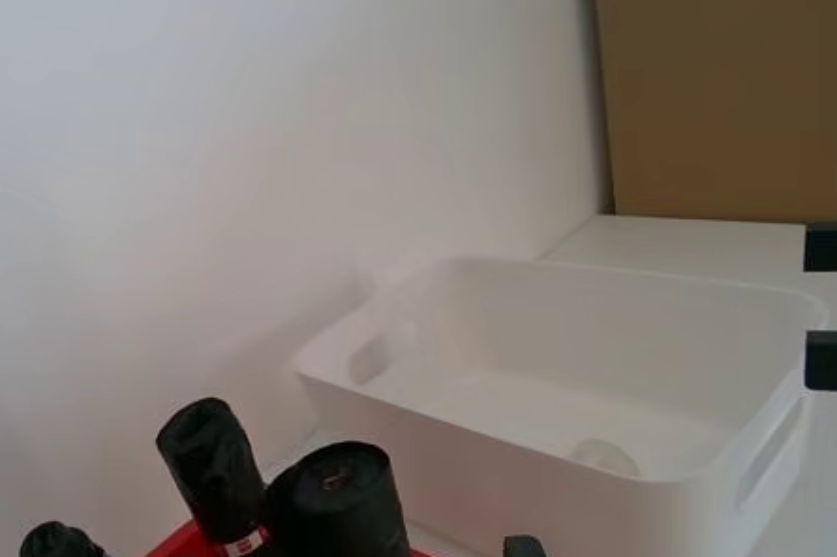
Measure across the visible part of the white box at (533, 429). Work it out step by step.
Physical span: about 29.3 cm
Edge pixels: (312, 398), (797, 467)
Span in the image = sqrt((797 - 312)^2 + (467 - 398)^2) = 490 px
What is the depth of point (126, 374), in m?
0.529
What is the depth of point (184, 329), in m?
0.555
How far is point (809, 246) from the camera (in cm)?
28.9
